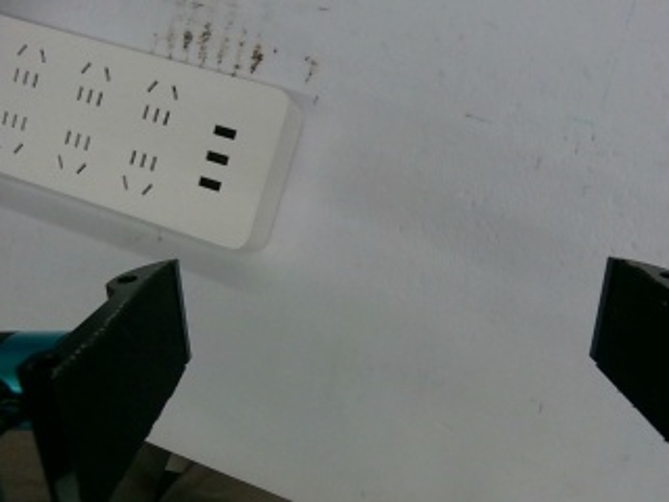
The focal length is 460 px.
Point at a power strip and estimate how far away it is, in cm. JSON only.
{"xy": [151, 137], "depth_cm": 24.2}
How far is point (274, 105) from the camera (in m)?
0.230
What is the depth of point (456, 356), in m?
0.244
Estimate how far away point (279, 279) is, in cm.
26.0
